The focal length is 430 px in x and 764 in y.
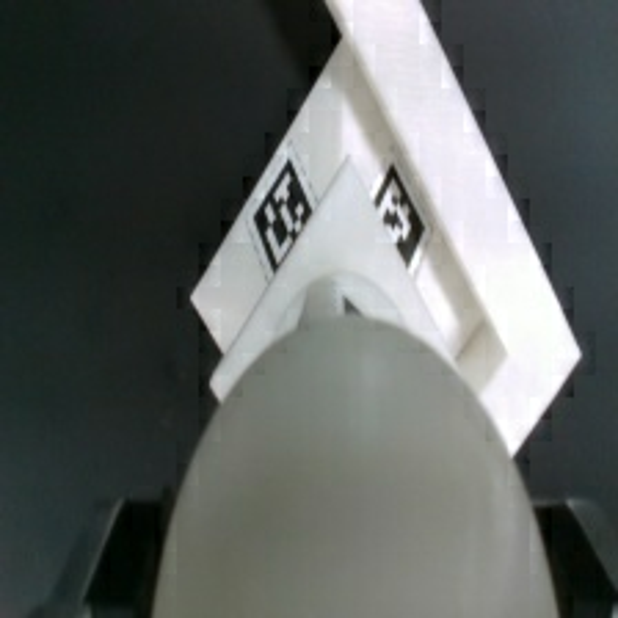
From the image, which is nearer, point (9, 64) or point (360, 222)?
point (360, 222)

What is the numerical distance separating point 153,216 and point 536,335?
15.3cm

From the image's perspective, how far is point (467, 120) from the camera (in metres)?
0.147

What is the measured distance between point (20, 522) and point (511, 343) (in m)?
0.222

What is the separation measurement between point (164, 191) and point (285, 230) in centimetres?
5.6

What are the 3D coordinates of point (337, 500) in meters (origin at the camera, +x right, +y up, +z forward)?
(0.004, -0.016, 0.063)

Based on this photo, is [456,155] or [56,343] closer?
[456,155]

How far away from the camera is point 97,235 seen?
0.610 ft

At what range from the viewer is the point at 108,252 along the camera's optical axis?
18.7cm

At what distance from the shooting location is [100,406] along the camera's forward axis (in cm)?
19.7

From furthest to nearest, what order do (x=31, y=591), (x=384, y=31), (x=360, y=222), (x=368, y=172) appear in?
(x=31, y=591) > (x=368, y=172) > (x=384, y=31) > (x=360, y=222)

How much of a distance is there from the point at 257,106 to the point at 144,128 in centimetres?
4.7

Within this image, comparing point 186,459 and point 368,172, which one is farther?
point 186,459

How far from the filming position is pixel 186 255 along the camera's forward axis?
0.612ft

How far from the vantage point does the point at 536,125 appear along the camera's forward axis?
0.176 meters

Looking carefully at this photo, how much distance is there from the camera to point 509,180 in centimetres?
17.9

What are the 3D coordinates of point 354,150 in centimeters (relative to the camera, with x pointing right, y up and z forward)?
(1.6, 3.3, 16.5)

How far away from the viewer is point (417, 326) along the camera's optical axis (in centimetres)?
12.5

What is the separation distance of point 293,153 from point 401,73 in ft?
0.145

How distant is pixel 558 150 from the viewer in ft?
0.582

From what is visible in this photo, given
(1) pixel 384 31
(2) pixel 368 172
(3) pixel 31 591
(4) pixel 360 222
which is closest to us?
(4) pixel 360 222

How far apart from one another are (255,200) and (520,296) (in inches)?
3.95

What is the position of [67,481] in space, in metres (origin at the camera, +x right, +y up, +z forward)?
(-0.114, -0.046, 0.203)
